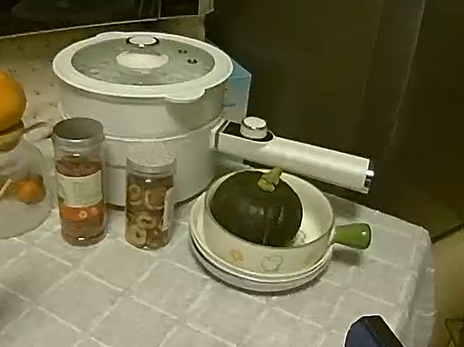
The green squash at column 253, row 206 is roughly 10.1 cm across.
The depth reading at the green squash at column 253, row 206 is 54.0 cm.
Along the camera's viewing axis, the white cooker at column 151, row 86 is 58.8 cm out.
